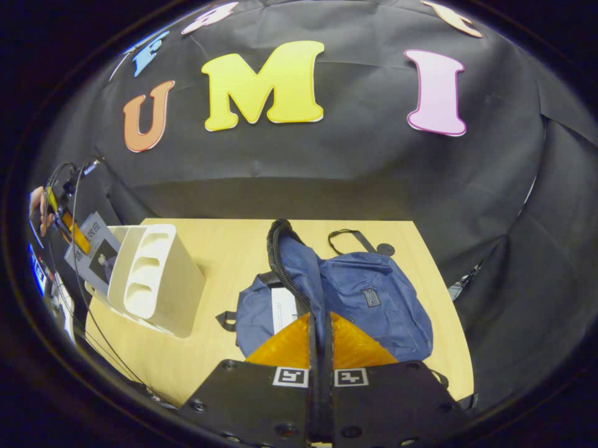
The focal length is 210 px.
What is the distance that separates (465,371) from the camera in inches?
8.22

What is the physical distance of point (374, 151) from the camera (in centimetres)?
50.4

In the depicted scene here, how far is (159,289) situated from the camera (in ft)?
0.957

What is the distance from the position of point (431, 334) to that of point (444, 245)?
0.535 m

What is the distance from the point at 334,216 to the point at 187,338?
608 millimetres

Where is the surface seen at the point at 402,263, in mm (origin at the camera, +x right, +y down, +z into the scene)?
(293, 122, 518)

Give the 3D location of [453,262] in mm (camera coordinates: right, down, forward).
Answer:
(699, 184, 725)

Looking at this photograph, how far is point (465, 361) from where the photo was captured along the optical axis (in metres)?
0.232

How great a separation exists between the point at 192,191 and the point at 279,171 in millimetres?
361

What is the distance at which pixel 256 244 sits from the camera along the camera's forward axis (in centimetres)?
63.2

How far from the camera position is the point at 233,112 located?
19.79 inches

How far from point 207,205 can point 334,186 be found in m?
0.481

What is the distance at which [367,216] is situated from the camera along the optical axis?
0.671 metres

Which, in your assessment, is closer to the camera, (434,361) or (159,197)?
(434,361)

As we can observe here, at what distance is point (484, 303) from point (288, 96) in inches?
51.45

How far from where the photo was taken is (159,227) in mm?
398

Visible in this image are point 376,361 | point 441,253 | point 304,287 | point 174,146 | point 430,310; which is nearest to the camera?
point 376,361

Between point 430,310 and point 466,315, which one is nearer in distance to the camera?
point 430,310

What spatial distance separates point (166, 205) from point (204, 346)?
685 millimetres

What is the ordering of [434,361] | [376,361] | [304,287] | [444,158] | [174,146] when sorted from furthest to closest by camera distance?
[174,146] > [444,158] > [434,361] > [304,287] > [376,361]

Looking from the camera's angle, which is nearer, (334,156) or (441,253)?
(334,156)

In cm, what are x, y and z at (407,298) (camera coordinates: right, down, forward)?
(22.1, 17.0, 35.3)

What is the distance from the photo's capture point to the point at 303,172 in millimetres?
586
